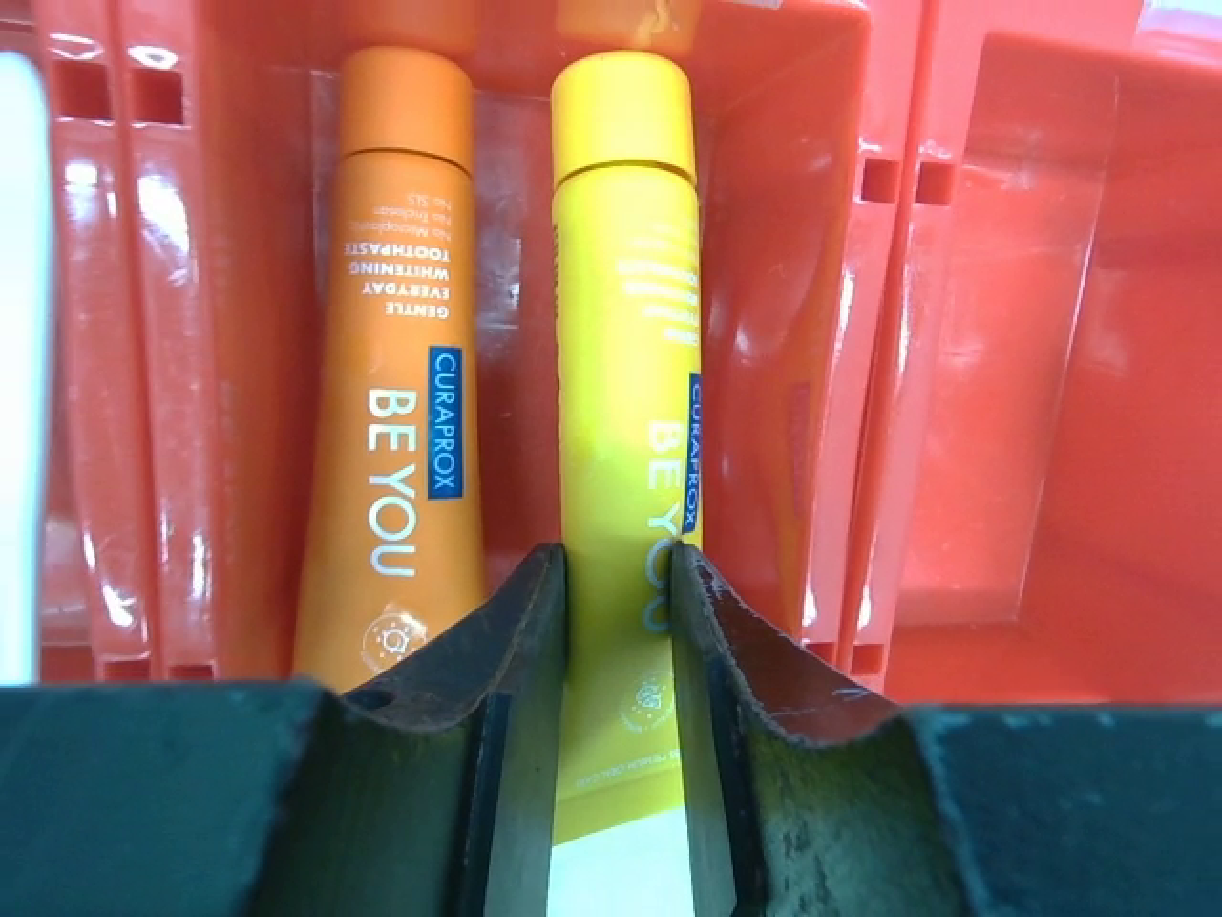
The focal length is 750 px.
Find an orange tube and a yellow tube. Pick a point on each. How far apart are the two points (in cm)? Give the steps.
Orange tube: at (392, 574), depth ≈ 16.0 cm
Yellow tube: at (625, 220), depth ≈ 13.8 cm
Difference across the image ≈ 8.4 cm
Depth difference = 16.0 - 13.8 = 2.2 cm
Total distance = √(difference across the image² + depth difference²) = √(8.4² + 2.2²) = 8.7 cm
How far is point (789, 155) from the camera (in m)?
0.145
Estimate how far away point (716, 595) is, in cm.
11.2
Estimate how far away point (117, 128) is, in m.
0.103
